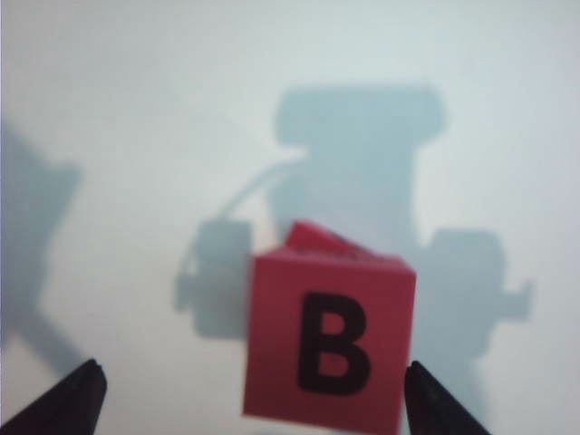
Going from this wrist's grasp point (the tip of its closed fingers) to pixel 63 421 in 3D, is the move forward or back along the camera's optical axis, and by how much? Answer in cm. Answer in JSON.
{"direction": "back", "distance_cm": 1.8}

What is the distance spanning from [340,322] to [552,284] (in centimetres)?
14.2

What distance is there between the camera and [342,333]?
119 mm

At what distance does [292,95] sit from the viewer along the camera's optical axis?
21.7 centimetres

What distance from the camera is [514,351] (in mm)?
209

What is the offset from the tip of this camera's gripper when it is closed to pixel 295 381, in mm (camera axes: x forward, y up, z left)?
(27, -12, -9)

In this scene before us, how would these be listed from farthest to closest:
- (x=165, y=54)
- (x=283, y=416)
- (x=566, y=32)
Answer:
(x=165, y=54), (x=566, y=32), (x=283, y=416)

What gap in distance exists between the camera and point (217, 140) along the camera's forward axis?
0.225 metres

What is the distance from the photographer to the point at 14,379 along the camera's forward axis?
9.86 inches

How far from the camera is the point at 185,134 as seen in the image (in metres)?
0.227

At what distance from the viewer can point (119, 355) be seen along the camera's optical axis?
0.788 ft

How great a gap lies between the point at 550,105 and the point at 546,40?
1.21 inches

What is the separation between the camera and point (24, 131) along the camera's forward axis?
24.2cm

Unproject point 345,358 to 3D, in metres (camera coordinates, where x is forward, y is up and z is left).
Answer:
(0.120, -0.041, -0.015)

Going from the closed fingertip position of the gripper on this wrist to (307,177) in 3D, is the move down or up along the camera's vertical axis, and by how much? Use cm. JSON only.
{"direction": "up", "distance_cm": 5.8}

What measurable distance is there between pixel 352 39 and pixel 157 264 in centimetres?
16.0

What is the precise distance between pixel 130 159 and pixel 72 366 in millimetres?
127

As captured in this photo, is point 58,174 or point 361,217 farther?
point 58,174

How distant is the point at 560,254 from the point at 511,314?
3.8 centimetres

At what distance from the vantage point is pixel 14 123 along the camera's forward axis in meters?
0.242

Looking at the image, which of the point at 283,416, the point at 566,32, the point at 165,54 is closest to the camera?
the point at 283,416

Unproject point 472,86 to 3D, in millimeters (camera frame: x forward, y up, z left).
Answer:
(203, 64, -87)

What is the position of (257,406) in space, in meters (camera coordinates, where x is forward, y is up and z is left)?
(0.125, -0.057, 0.011)

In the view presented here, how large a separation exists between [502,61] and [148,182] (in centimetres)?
19.4

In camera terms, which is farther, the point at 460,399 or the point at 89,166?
the point at 89,166

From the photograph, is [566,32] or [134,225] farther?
[134,225]

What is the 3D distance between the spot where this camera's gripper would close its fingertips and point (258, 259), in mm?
35
